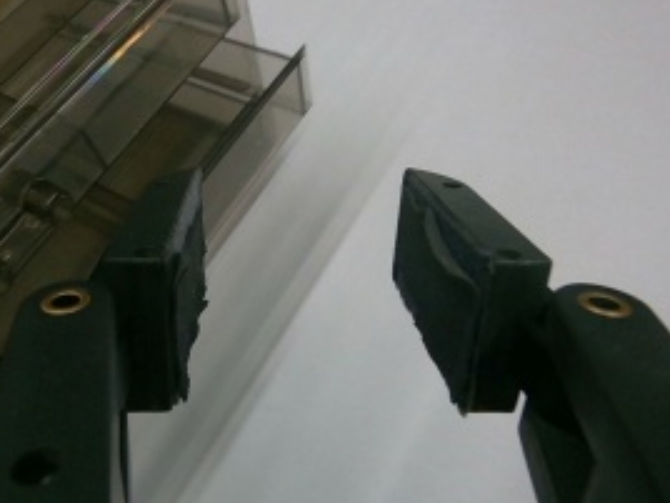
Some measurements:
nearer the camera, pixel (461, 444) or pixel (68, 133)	Pixel (68, 133).
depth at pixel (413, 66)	0.280 m.
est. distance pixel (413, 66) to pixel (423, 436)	0.180 m.
